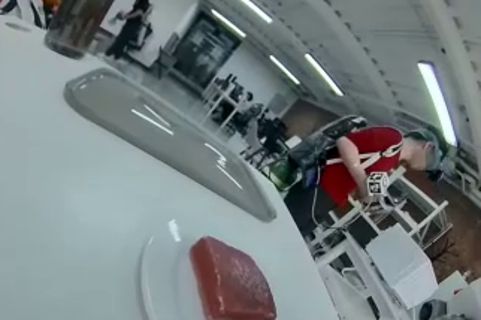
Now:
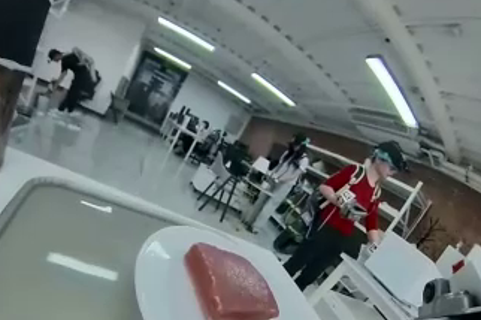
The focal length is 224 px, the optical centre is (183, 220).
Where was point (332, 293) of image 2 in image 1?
[329, 270]
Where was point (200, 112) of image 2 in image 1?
[246, 83]
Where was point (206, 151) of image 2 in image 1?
[244, 123]
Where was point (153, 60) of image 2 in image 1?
[208, 22]
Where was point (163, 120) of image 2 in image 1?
[207, 84]
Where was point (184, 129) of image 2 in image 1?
[226, 96]
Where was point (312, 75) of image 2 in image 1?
[365, 69]
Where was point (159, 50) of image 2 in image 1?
[215, 13]
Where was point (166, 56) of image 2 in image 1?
[222, 20]
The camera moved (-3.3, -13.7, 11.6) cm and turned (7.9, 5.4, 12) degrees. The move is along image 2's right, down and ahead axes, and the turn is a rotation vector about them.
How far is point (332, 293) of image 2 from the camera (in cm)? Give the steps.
Match in image 1: (329, 270)
Lens distortion: too large to triangulate
Depth ≈ 109.5 cm
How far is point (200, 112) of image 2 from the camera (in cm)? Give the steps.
Match in image 1: (246, 83)
Lens distortion: too large to triangulate
Depth ≈ 513.2 cm
